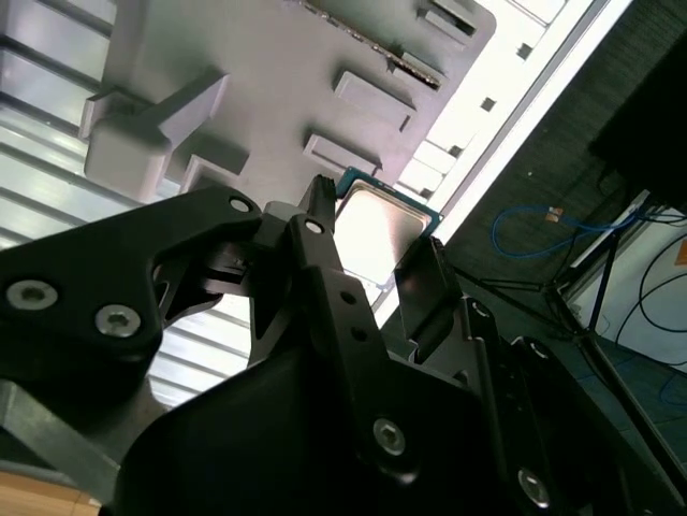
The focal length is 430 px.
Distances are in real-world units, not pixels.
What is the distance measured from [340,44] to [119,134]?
6.53 inches

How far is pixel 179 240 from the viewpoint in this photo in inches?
3.51

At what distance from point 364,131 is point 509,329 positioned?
1402mm

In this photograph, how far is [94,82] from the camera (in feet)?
0.974

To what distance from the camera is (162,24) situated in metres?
0.272

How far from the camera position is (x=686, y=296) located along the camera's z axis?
130.8 centimetres

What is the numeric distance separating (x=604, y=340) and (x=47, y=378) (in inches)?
66.33

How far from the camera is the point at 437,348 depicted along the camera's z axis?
4.72 inches

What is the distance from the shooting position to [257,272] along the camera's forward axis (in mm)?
113

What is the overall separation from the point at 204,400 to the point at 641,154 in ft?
4.190

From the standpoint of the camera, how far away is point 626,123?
111.3 centimetres

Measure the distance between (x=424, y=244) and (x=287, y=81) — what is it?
191 mm

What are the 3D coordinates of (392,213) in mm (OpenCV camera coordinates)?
(18, -15, 151)

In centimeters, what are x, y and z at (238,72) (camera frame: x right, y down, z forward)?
(-7.1, -12.4, 28.7)

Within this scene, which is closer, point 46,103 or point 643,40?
point 46,103

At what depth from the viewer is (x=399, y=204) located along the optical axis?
0.495 feet

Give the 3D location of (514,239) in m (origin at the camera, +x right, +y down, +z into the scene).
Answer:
(0.551, -0.053, 1.355)

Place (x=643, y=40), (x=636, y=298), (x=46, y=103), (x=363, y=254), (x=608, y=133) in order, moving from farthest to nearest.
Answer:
1. (x=636, y=298)
2. (x=608, y=133)
3. (x=643, y=40)
4. (x=46, y=103)
5. (x=363, y=254)

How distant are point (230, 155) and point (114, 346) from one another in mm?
265

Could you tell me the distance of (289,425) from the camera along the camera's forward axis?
0.066m

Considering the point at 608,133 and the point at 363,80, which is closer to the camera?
the point at 363,80

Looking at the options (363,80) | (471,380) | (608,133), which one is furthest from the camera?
(608,133)

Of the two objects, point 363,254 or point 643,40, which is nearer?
point 363,254
